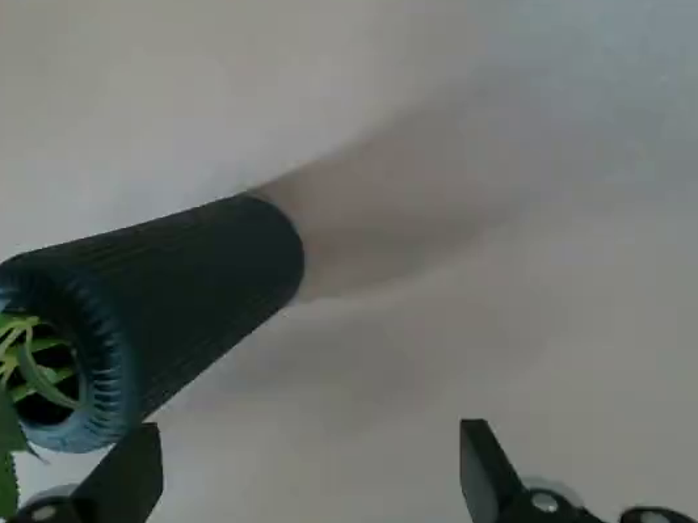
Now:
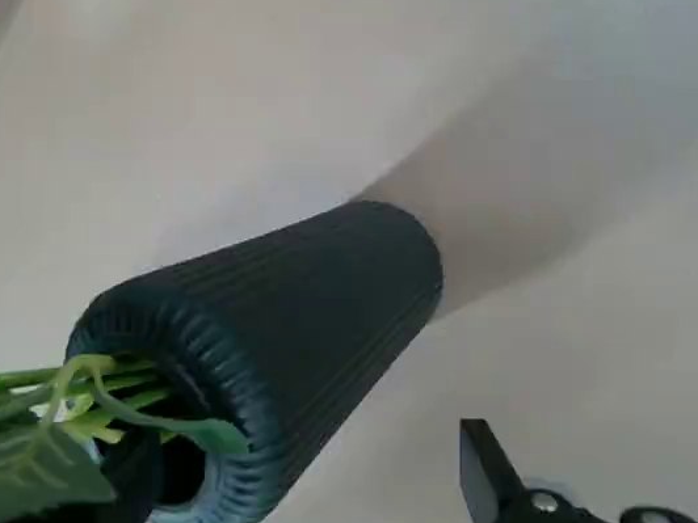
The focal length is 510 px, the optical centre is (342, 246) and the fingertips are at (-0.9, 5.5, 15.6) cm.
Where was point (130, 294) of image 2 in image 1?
[32, 263]
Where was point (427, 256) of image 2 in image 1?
[291, 254]
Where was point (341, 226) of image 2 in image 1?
[218, 221]
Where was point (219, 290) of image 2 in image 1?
[103, 268]
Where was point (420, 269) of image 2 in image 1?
[283, 265]
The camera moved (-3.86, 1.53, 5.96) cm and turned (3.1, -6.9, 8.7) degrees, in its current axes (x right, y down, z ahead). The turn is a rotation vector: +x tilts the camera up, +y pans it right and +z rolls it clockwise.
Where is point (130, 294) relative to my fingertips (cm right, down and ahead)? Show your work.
In image 1: (32, 263)
Lens distortion: too large to triangulate
Depth ≈ 16.2 cm
Right of the camera = (x - centre x) * depth / focal length = (130 - 342) * 16.2 / 510 = -6.7 cm
Down from the camera = (y - centre y) * depth / focal length = (294 - 246) * 16.2 / 510 = 1.5 cm
Offset = (right, down, depth) - fingertips = (-6.7, 1.5, 16.2) - (-0.9, 5.5, 15.6) = (-5.8, -4.0, 0.6) cm
If I closed now, would that point be between the fingertips? no
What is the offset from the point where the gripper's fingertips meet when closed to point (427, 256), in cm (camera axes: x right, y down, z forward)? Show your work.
In image 1: (291, 254)
Lens distortion: small
Without the rotation = (291, 254) rotated by (-3.1, 6.9, -8.7) degrees = (356, 284)
Parallax in x = 356 - 427 = -71 px
Pixels from centre = 356 - 342 = 14 px
Depth = (focal length * move right - pixels from centre * move ahead) / parallax = (510 * (-3.86) - 14 * 5.96) / (-71) = (-1968.6 - 83.44) / (-71) = -2052.04 / (-71) = 28.9 cm
Right of the camera = (x - centre x) * depth / focal length = (427 - 342) * 28.9 / 510 = 4.8 cm
Down from the camera = (y - centre y) * depth / focal length = (256 - 246) * 28.9 / 510 = 0.6 cm
Offset = (right, down, depth) - fingertips = (4.8, 0.6, 28.9) - (-0.9, 5.5, 15.6) = (5.7, -4.9, 13.3) cm
If I closed now, would that point be between the fingertips? no
